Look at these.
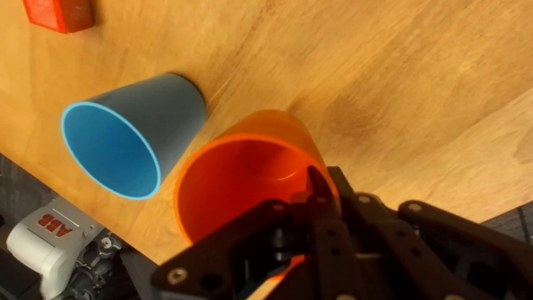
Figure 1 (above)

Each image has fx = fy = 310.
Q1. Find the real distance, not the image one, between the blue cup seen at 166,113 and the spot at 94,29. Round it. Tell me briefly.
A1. That's roughly 12 cm.

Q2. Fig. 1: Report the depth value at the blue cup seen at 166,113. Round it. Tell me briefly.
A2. 21 cm, roughly.

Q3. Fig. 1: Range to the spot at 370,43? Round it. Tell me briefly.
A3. Roughly 19 cm.

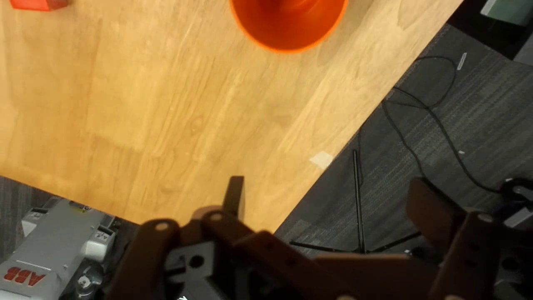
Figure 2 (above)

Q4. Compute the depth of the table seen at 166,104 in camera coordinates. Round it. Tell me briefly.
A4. 36 cm from the camera.

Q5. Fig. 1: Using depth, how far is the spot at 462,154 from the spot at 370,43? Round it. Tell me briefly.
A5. 10 cm

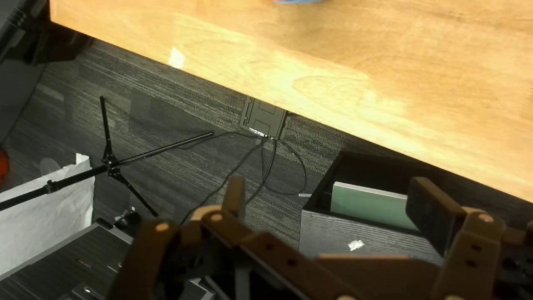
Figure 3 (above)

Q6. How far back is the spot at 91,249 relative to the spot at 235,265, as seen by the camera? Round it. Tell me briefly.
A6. I'd say 127 cm.

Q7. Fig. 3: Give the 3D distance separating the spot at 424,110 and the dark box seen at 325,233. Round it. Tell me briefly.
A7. The distance is about 44 cm.

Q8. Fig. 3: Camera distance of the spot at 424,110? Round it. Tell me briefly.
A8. It's 32 cm away.

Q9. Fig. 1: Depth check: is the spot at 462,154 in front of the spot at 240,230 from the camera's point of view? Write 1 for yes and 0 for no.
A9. 0

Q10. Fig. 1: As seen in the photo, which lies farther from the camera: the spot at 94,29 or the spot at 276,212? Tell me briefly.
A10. The spot at 94,29, it's more distant.

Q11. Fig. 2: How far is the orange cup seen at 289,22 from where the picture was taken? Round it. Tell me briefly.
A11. It's 27 cm away.

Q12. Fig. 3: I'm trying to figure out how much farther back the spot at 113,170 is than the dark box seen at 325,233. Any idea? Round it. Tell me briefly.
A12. By about 54 cm.

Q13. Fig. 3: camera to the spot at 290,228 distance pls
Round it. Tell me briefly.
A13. It's about 130 cm away.

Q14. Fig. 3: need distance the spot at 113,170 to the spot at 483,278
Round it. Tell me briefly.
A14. That's roughly 135 cm.

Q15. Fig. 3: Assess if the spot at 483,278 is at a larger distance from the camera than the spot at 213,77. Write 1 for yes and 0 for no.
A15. 0

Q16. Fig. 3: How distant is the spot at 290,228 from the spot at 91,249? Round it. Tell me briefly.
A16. ~90 cm

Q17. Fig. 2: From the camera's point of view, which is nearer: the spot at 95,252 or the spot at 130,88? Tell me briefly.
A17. It's the spot at 130,88.

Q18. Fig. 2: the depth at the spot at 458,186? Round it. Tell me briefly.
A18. Estimated at 132 cm.

